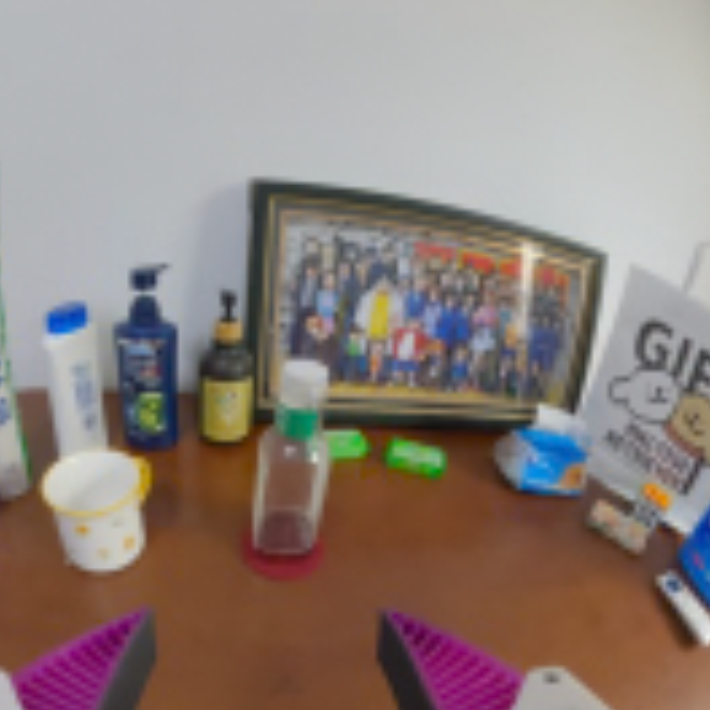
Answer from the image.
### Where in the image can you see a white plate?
I can't find the white plate in this picture.

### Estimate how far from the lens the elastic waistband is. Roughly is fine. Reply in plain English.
This photo doesn't show any elastic waistband.

